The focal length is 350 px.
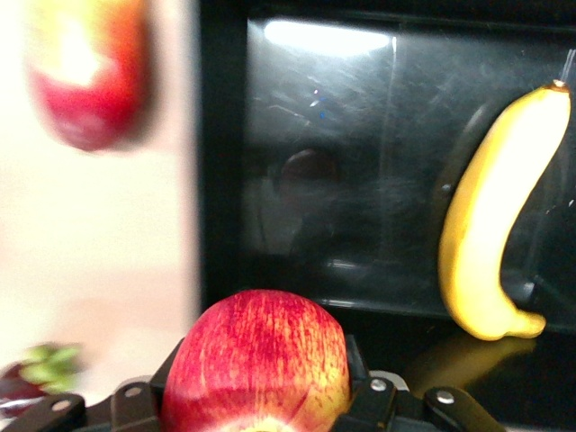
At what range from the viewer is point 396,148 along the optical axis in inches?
9.89

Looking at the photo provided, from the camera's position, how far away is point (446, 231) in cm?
25.6

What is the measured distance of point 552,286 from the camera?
0.918ft

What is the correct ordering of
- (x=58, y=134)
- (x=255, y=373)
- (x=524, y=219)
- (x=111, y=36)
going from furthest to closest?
(x=524, y=219) → (x=58, y=134) → (x=111, y=36) → (x=255, y=373)

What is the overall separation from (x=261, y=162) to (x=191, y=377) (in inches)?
7.02

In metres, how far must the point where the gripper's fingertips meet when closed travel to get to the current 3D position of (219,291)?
0.076

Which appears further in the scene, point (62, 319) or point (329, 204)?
point (62, 319)

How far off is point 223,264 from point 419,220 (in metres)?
0.152

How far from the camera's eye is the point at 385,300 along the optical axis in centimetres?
29.7

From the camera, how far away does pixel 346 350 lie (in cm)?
13.9

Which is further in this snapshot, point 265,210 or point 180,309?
point 180,309

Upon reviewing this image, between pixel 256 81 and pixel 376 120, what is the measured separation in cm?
8.8

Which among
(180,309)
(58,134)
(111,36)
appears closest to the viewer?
(111,36)

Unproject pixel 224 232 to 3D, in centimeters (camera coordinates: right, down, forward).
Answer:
(-4.3, 0.8, 22.9)

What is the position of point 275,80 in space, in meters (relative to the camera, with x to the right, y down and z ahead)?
(-0.010, -0.097, 0.241)

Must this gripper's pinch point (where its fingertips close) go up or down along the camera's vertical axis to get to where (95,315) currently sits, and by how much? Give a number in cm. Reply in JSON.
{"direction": "down", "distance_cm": 2.8}

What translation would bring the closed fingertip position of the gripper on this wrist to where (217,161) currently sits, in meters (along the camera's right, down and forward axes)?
(-0.032, -0.096, 0.037)

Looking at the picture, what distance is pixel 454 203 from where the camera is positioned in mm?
251

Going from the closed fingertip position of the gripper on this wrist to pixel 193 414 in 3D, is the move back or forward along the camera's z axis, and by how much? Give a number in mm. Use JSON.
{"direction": "back", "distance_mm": 62}

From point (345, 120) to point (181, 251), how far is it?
6.73 inches

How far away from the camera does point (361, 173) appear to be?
259mm

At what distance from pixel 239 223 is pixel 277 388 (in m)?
0.175

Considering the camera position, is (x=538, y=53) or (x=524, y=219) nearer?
(x=538, y=53)

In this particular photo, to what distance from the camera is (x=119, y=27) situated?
0.653 ft

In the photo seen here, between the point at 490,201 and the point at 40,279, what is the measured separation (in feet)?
1.239

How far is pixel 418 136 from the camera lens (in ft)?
0.809

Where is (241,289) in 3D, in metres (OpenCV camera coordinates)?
(-0.042, 0.059, 0.295)
